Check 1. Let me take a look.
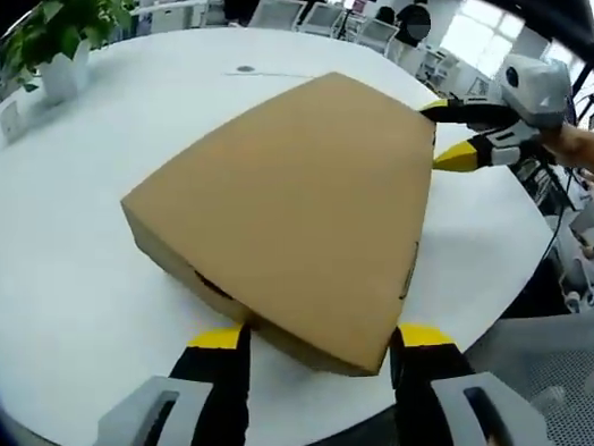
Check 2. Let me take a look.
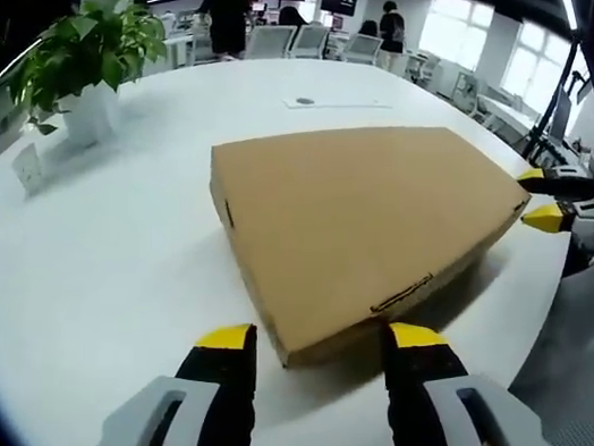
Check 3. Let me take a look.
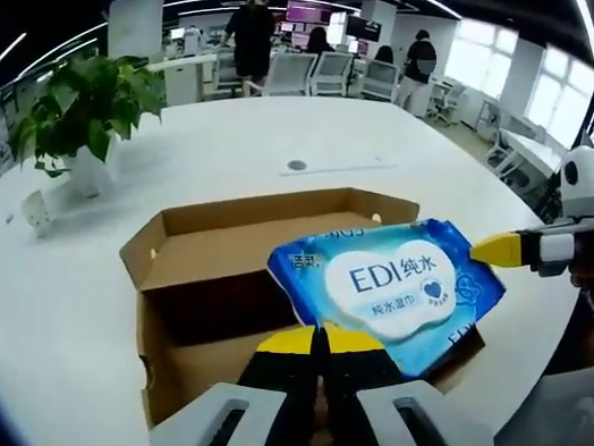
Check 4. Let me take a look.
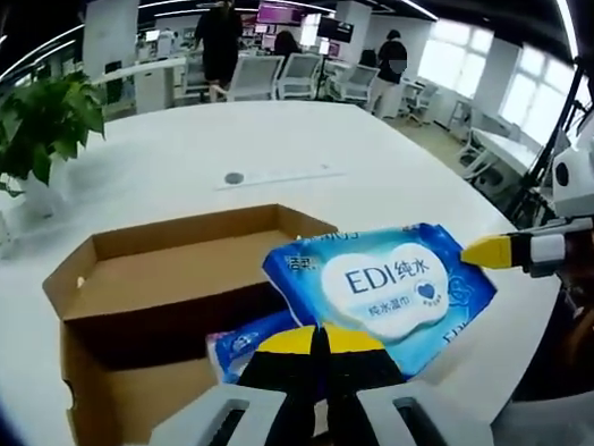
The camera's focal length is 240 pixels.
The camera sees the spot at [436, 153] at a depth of 290.5 cm.
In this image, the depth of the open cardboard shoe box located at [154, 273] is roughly 24.3 cm.
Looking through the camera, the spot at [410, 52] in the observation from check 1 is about 266.4 cm away.
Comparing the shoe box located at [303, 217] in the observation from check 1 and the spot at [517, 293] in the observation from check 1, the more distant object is the spot at [517, 293] in the observation from check 1.
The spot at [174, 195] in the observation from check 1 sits 11.3 cm from the camera.
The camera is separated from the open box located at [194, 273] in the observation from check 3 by 20.4 cm.
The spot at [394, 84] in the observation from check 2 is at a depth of 77.4 cm.
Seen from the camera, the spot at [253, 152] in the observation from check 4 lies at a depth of 56.2 cm.
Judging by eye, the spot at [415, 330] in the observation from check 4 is 13.1 cm from the camera.
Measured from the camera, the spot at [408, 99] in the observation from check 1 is 54.4 cm away.
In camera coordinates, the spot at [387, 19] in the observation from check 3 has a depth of 431.8 cm.
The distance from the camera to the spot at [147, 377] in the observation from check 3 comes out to 13.4 cm.
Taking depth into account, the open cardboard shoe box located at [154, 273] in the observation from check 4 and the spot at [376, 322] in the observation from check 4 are 24.4 cm apart.
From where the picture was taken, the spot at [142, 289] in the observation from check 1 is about 16.6 cm away.
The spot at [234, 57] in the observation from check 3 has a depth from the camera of 215.8 cm.
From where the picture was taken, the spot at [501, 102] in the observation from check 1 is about 18.1 cm away.
